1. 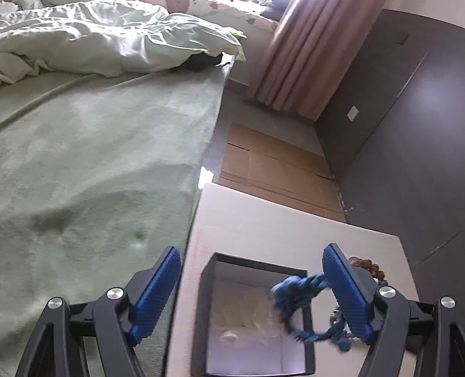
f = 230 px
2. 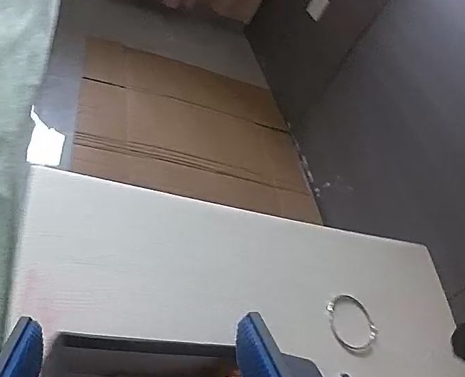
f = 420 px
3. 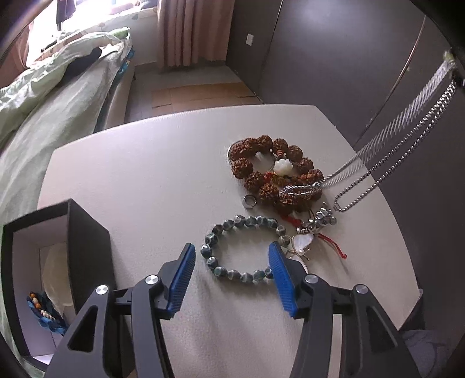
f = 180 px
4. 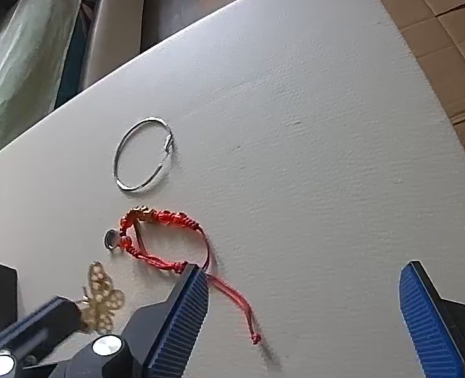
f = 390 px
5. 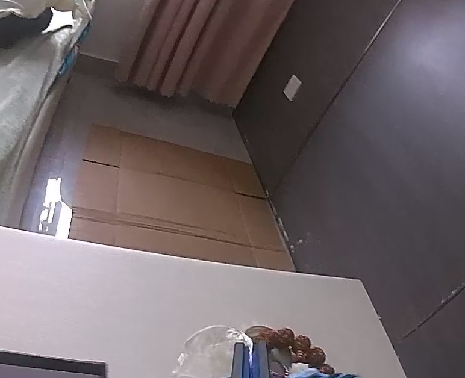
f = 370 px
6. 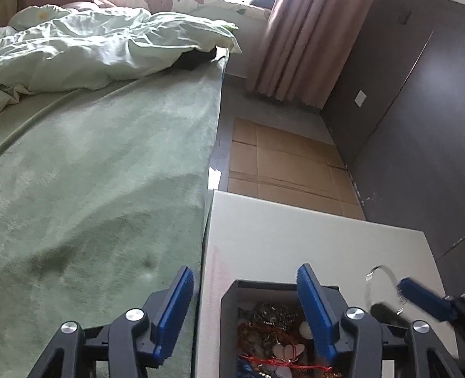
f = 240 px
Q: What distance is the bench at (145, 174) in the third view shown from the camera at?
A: around 15.9 cm
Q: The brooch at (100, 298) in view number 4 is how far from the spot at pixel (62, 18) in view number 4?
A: around 65.3 cm
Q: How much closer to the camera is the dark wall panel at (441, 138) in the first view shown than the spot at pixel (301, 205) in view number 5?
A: 58.7 cm
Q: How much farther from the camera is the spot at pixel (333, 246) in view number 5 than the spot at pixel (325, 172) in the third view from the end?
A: 84.0 cm
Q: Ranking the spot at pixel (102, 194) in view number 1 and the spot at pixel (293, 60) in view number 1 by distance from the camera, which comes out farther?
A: the spot at pixel (293, 60) in view number 1
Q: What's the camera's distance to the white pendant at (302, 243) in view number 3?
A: around 14.5 cm
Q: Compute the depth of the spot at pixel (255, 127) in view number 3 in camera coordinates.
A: around 21.3 cm
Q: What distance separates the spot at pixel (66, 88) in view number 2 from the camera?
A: around 104.0 cm
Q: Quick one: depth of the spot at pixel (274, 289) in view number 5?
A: around 37.3 cm
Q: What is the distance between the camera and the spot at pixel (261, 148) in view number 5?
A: around 154.7 cm
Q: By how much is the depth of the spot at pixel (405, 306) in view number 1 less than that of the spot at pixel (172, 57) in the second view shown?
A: 134.0 cm
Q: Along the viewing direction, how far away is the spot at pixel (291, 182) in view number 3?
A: around 17.0 cm
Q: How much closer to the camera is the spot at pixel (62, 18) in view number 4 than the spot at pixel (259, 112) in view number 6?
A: 83.7 cm
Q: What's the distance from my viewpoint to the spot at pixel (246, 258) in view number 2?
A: around 33.0 cm
